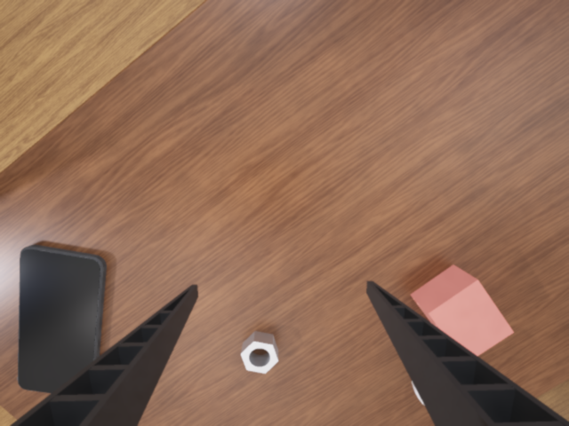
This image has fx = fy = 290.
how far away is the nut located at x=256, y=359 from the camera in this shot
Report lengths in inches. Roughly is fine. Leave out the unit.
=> 11
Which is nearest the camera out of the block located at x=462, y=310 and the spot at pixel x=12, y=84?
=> block located at x=462, y=310
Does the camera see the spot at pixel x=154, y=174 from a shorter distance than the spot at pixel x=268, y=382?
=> Yes.
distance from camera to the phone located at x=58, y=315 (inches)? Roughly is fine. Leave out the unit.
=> 11
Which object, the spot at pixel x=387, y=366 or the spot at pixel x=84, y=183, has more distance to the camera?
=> spot at pixel x=387, y=366
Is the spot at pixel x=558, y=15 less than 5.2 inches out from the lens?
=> No.
